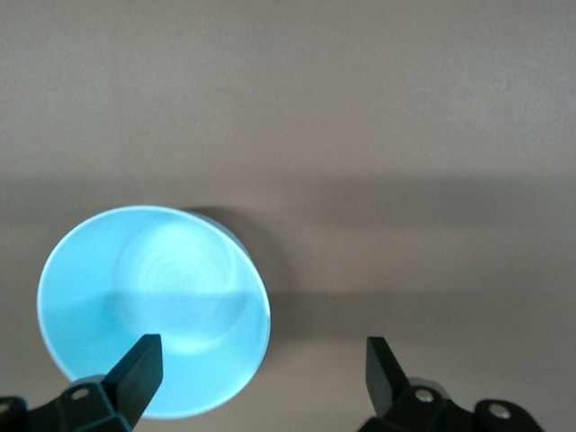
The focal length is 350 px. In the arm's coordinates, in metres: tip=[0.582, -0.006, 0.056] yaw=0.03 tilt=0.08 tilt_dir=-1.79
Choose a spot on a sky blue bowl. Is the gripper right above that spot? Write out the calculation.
Sky blue bowl: at (139, 270)
Spot straight below the gripper: (269, 325)
Offset right in the image ≈ -0.085 m
Offset up in the image ≈ 0.016 m
Image right, in the arm's axes = (cos(yaw), sin(yaw)) = (cos(0.03), sin(0.03)) = (1.000, 0.030)
Image up, in the arm's axes = (-sin(yaw), cos(yaw)) = (-0.030, 1.000)
Move = offset right * image right + offset up * image up = -0.085 * (1.000, 0.030) + 0.016 * (-0.030, 1.000) = (-0.085, 0.013) m
Target = tip + move = (0.582, -0.006) + (-0.085, 0.013) = (0.497, 0.007) m
Distance to move = sqrt((-0.085)^2 + 0.013^2) = 0.086 m
Lined up (within 0.02 m)? 0.086 >= 0.02, so no
